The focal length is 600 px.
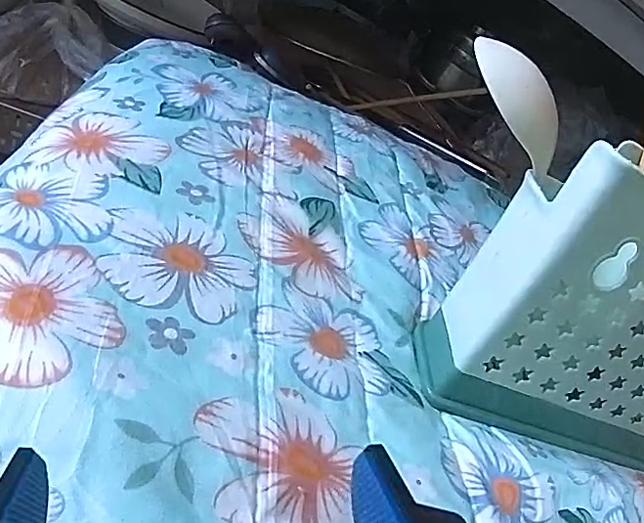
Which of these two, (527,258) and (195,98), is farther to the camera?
(195,98)

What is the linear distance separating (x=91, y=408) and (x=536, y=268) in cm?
17.8

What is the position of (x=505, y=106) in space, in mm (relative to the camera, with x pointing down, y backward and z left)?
(-66, -243, -80)

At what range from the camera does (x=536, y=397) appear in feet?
0.924

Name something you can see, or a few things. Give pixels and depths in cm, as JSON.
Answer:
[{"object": "flower-patterned cloth", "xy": [159, 295], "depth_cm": 22.1}, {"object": "pale green perforated utensil holder", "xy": [618, 315], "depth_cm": 25.0}, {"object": "white spoon", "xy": [515, 100], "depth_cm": 24.4}]

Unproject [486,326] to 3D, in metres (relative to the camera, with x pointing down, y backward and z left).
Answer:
(0.027, -0.259, -0.073)

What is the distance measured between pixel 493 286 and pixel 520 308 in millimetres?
20

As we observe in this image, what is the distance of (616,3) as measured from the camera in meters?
0.402

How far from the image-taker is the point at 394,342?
0.950 ft

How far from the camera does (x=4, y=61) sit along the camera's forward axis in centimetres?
50.6

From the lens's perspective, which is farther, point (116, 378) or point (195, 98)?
point (195, 98)

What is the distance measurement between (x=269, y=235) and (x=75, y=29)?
0.399m

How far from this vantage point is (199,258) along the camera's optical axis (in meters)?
0.249

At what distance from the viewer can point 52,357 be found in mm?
171

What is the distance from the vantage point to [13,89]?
0.505 metres

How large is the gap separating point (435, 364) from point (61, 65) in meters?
0.460

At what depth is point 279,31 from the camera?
0.637 m

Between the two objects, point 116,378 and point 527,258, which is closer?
point 116,378
